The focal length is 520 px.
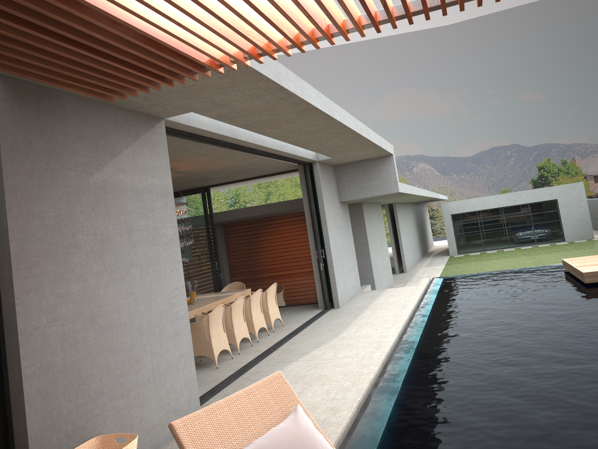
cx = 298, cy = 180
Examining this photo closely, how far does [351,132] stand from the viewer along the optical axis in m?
8.53

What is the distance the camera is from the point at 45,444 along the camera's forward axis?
3635mm

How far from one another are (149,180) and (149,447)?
251cm

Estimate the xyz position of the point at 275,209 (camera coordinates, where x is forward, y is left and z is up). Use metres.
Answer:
(13.36, 0.61, -0.74)

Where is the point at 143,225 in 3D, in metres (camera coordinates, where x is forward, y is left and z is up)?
(5.14, 1.54, -0.44)

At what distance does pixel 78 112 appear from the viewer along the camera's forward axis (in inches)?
178

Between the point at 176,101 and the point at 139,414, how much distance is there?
2.96m

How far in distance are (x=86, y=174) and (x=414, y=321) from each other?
6.24 metres

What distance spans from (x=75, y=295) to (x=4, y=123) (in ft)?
4.68

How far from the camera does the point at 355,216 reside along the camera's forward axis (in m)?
15.5

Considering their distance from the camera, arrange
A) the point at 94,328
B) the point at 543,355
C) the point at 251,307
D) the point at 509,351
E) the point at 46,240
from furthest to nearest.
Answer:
the point at 251,307 → the point at 509,351 → the point at 543,355 → the point at 94,328 → the point at 46,240

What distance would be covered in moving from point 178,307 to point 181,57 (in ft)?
9.57

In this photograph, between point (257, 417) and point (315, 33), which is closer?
point (257, 417)

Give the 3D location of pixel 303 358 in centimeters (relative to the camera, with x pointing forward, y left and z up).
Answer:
(738, -7, -253)

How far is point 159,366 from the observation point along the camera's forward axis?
4.99m

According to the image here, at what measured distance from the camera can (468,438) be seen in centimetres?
408

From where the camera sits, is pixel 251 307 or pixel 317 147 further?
pixel 317 147

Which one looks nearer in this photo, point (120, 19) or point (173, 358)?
point (120, 19)

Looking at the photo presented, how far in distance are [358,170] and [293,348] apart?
18.6ft

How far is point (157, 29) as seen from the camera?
3.15 meters

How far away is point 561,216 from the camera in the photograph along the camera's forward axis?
25.4 m

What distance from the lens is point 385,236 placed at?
18223mm

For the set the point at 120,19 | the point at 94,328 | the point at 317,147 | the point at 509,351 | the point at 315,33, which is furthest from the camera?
the point at 317,147
